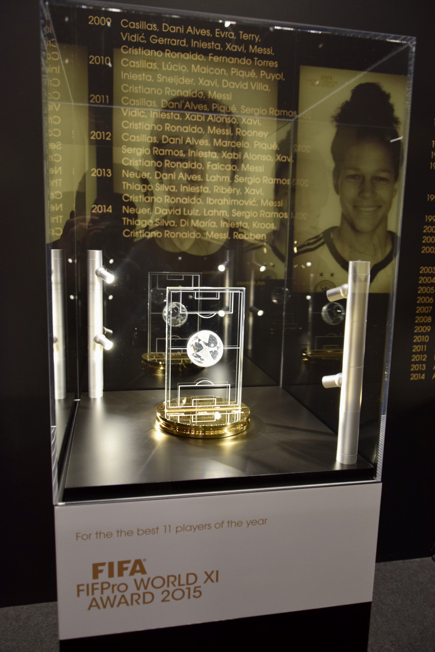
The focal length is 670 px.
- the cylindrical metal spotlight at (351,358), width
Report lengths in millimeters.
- 33 millimetres
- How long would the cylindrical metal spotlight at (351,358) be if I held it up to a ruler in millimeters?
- 346 millimetres
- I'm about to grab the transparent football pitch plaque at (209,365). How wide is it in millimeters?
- 147 millimetres
